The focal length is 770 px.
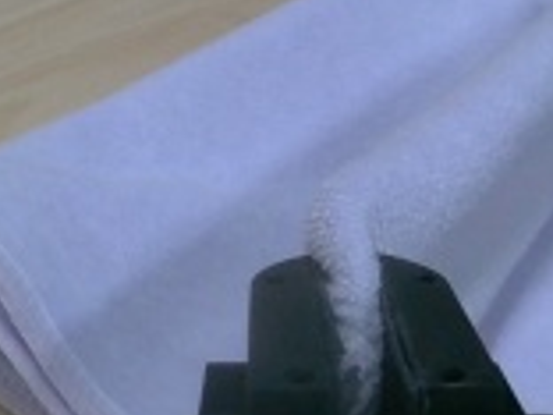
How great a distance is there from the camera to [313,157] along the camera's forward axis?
23.4cm

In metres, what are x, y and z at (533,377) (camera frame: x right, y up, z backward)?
(0.070, -0.046, -0.206)

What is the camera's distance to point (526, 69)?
20.0cm

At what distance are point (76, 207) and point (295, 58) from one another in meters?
0.105

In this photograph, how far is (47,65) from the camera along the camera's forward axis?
25.0cm

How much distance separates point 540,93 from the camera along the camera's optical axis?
0.643 feet

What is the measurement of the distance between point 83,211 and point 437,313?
11.6 cm

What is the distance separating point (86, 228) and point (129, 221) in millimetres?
11

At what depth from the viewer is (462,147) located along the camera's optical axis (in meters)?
0.178

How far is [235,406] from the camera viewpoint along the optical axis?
84mm

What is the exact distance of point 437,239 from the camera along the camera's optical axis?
0.167m

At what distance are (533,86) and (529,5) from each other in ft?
0.492

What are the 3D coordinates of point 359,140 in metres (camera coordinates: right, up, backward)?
(0.026, 0.021, -0.247)

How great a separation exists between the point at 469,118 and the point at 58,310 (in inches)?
4.08

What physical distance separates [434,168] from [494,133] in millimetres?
22

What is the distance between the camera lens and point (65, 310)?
166mm

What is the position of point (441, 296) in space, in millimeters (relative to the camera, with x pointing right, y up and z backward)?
(21, -11, -97)

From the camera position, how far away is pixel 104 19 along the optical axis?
275mm
